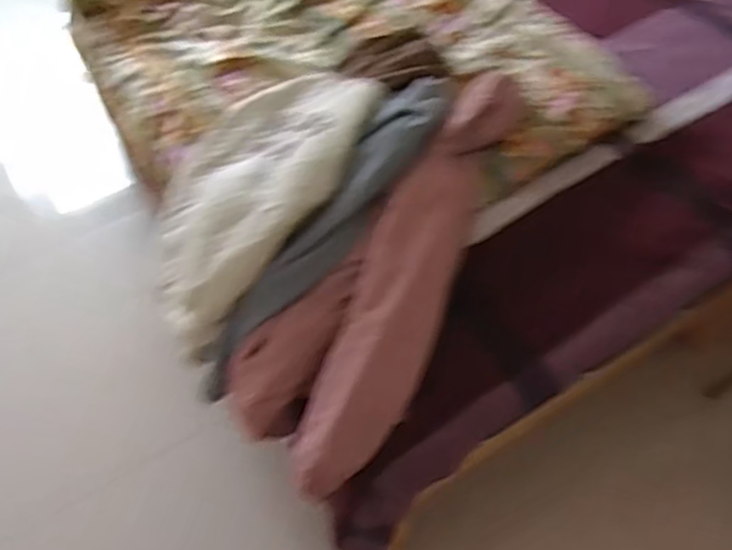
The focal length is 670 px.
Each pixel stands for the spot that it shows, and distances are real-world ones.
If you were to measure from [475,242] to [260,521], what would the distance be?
78.2 cm

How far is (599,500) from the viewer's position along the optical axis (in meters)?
1.61

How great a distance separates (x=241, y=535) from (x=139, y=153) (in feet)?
3.06

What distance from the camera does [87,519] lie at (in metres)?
1.44

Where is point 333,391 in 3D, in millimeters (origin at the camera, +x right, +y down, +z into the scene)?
(-51, 183, 1062)

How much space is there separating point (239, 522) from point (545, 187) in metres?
0.98

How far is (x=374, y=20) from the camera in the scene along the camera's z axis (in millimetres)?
1673

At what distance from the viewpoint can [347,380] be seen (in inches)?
41.82

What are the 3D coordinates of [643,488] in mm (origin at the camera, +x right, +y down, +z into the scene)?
(656, 505, 1589)

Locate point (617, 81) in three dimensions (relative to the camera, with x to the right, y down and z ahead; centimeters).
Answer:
(54.1, -41.6, 144.2)

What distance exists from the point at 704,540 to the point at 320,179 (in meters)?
1.17

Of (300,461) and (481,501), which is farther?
(481,501)

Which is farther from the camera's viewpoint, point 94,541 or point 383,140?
point 94,541

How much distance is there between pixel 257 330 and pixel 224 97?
638 millimetres

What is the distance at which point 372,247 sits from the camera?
114.6 cm

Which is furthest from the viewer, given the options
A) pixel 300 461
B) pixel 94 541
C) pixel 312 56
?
pixel 312 56

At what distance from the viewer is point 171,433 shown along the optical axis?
1433 millimetres

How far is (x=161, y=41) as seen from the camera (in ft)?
5.70

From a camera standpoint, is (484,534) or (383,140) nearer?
(383,140)

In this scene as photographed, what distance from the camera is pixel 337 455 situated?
1039 mm

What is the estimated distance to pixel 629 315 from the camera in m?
1.25

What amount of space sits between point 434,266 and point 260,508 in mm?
737

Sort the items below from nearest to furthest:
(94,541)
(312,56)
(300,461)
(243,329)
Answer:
(300,461)
(243,329)
(94,541)
(312,56)
